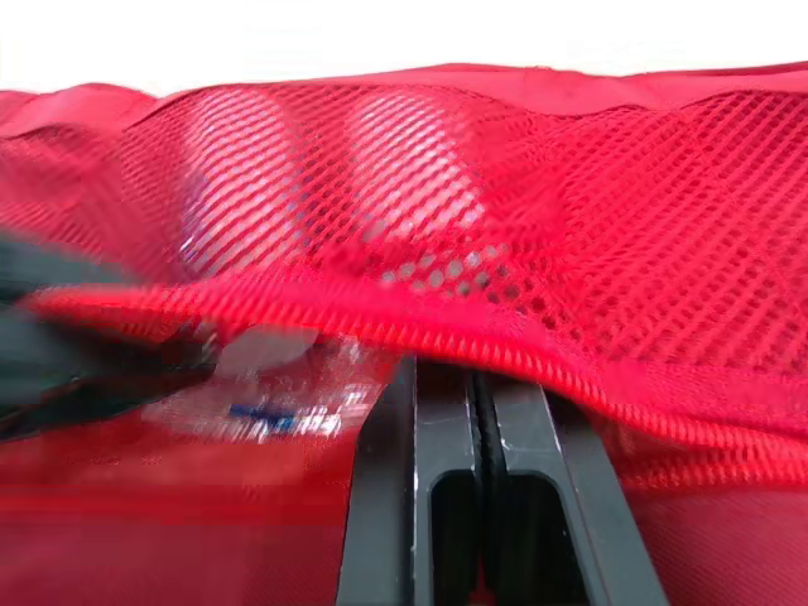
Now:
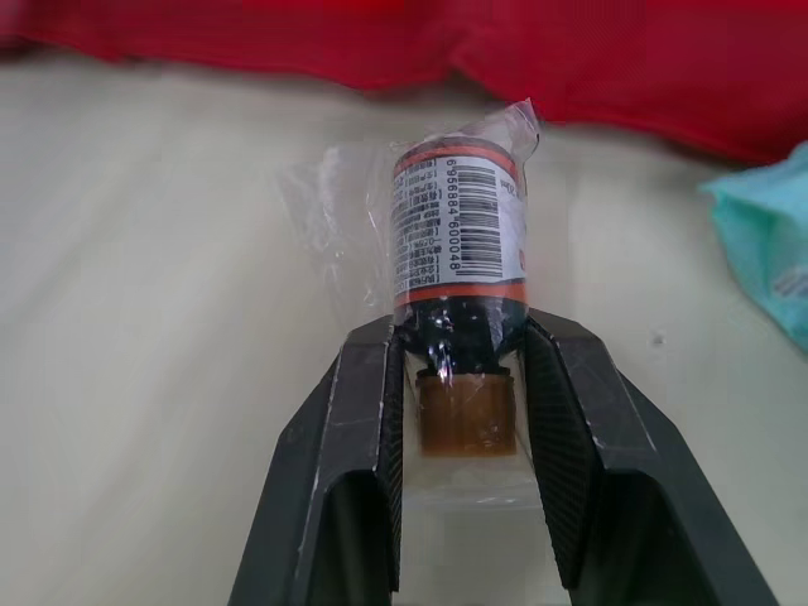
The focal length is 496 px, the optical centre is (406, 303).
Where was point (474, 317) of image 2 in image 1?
moved
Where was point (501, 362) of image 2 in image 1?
moved
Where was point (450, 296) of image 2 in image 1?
moved
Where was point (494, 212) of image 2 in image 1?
moved
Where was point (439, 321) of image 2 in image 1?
moved
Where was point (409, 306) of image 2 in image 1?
moved
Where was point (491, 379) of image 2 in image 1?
moved
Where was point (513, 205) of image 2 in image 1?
moved
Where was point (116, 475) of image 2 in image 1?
out of view
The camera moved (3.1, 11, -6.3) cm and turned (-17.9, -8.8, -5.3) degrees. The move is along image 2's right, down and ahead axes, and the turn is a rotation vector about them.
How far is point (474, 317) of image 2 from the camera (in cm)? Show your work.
Same point in image 1: it moved, so can't triangulate
Estimated depth ~ 8.6 cm
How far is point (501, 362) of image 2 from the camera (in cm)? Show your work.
Same point in image 1: it moved, so can't triangulate
Estimated depth ~ 8.9 cm
